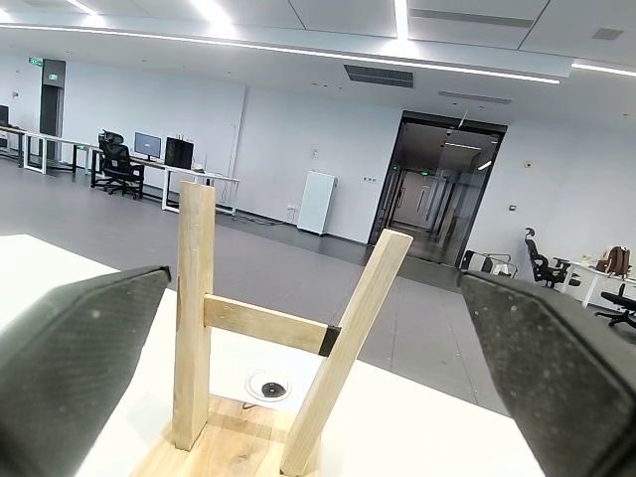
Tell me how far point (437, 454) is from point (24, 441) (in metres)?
0.38

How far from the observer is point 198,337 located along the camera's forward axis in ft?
0.82

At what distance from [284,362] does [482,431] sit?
0.868 ft

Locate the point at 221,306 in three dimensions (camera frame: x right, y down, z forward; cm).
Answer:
(-8.1, 4.3, 25.5)

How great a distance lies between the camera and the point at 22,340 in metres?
0.05

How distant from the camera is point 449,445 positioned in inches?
13.37

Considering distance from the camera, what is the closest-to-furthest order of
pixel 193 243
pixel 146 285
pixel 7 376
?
pixel 7 376 → pixel 146 285 → pixel 193 243

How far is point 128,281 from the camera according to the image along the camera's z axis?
7.4cm

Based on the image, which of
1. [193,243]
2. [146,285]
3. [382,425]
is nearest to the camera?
[146,285]

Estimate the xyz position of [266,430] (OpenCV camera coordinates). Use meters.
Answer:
(-0.047, 0.163, 0.281)

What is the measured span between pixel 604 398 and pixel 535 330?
0.056 feet

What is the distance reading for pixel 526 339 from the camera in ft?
0.21

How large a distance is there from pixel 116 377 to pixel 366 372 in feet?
1.37

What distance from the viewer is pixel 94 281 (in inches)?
2.59

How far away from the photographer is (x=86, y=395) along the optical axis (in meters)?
0.06

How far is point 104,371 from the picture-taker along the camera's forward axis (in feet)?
0.21

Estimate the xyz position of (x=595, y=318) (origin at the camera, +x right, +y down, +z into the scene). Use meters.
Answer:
(0.053, 0.012, 0.057)

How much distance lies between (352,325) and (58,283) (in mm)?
513

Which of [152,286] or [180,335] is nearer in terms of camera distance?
[152,286]

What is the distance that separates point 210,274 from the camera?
26.7 cm

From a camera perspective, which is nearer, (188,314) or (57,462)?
(57,462)

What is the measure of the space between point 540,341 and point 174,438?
0.917 feet

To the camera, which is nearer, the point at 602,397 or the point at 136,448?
the point at 602,397
